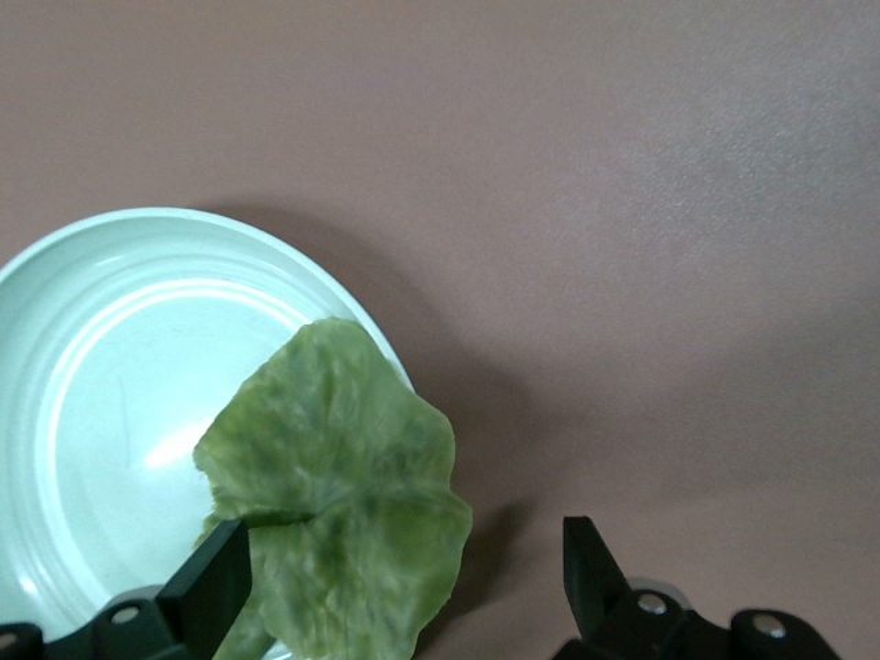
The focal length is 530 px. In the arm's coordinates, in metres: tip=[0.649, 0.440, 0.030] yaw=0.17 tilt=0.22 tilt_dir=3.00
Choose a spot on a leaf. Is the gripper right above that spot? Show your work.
Leaf: at (337, 521)
Spot straight below the gripper: (408, 525)
Offset right in the image ~ -0.020 m
Offset up in the image ~ 0.003 m
Image right, in the arm's axes = (cos(yaw), sin(yaw)) = (cos(0.17), sin(0.17)) = (0.986, 0.169)
Image up, in the arm's axes = (-sin(yaw), cos(yaw)) = (-0.169, 0.986)
Move = offset right * image right + offset up * image up = -0.020 * (0.986, 0.169) + 0.003 * (-0.169, 0.986) = (-0.020, 0.000) m
Goal = tip + move = (0.649, 0.440) + (-0.020, 0.000) = (0.629, 0.440) m
Length of the move = sqrt((-0.020)**2 + 0.000**2) = 0.02000 m
Lined up (within 0.02 m)? 0.02000 >= 0.02, so no
